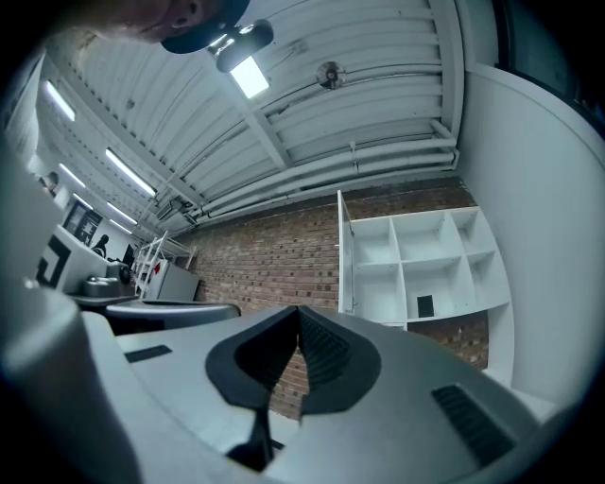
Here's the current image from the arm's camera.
[INFO] measured depth of the surface at (228, 146) (m): 1.50
[INFO] further back: the surface at (256, 286) or the surface at (409, 249): surface at (256, 286)
[INFO] the surface at (209, 240) observed depth (m): 2.24
[INFO] distance camera to the surface at (371, 292) (m): 0.89
